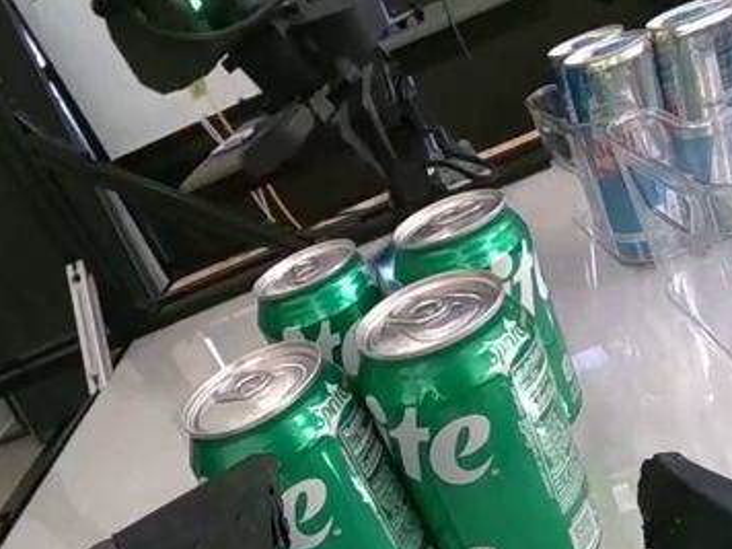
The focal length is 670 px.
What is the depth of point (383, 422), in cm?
22.4
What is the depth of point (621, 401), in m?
0.352
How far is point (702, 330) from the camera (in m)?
0.378
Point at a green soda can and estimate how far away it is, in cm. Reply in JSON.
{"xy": [465, 233], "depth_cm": 28.6}
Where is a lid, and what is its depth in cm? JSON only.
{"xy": [251, 391], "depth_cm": 22.8}
